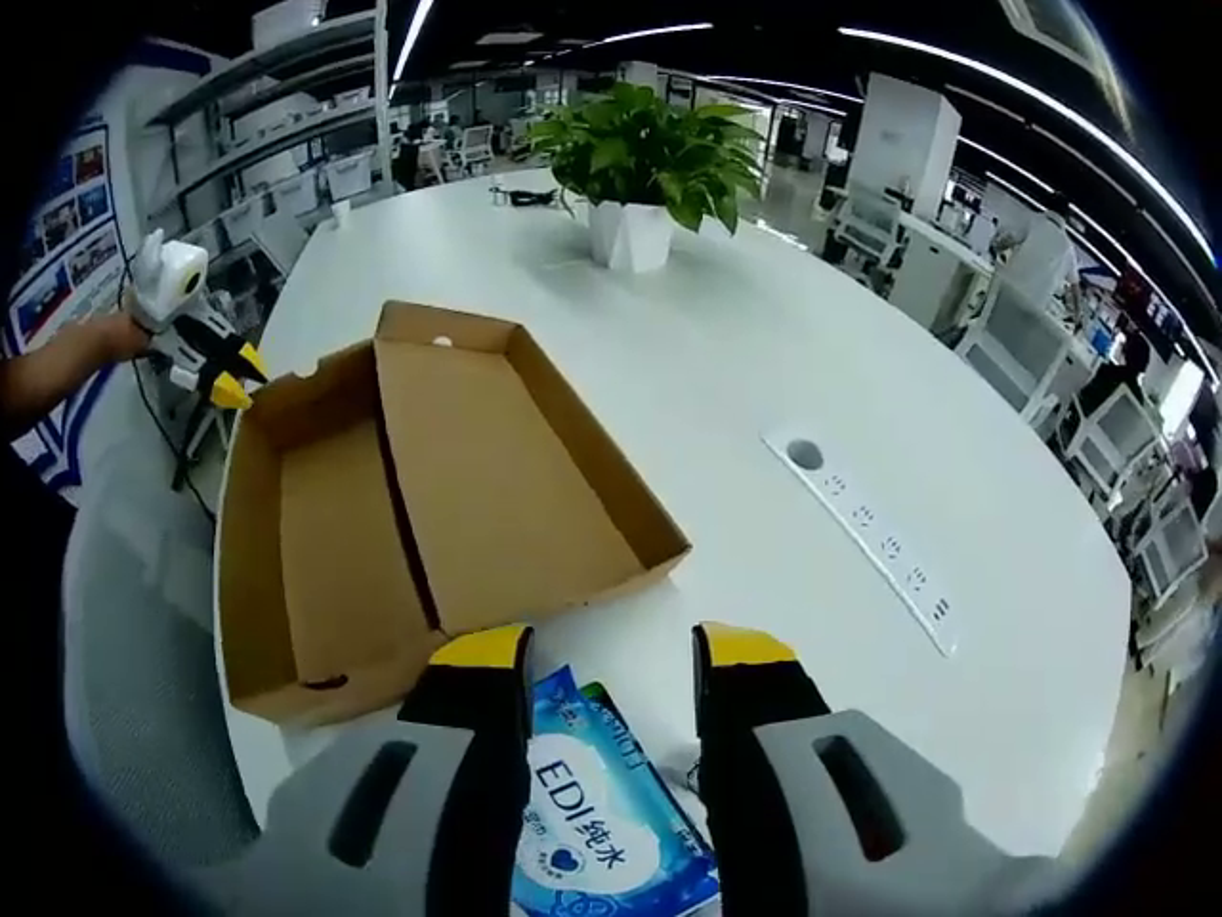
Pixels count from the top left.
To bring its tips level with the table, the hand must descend 14.3 centimetres.
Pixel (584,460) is 2.3 centimetres above the table.
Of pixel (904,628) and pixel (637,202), pixel (637,202) is higher.
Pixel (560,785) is 3.6 centimetres above the table.
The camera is 27.5 centimetres above the table.
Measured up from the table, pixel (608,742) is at 3.7 centimetres.
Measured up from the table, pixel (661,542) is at 3.3 centimetres.
